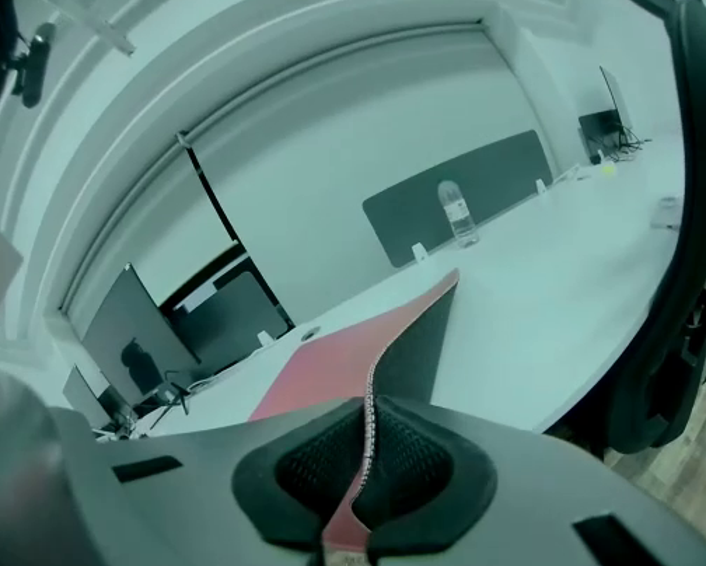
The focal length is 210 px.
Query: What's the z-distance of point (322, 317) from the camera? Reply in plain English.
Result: The photo places point (322, 317) at a depth of 67.8 cm.
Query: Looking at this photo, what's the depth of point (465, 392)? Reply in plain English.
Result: In camera coordinates, point (465, 392) has a depth of 18.6 cm.
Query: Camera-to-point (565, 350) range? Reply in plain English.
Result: The depth of point (565, 350) is 14.9 cm.
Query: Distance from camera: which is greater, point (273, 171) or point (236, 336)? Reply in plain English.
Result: Between point (273, 171) and point (236, 336), the more distant from the lens is point (273, 171).
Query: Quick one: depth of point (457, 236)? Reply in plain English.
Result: Measured from the camera, point (457, 236) is 56.2 cm away.
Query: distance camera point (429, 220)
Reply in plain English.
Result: The estimated depth of point (429, 220) from the camera is 63.2 cm.
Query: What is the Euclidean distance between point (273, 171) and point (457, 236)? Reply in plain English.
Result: A string stretched from point (273, 171) to point (457, 236) would measure 78.3 cm.
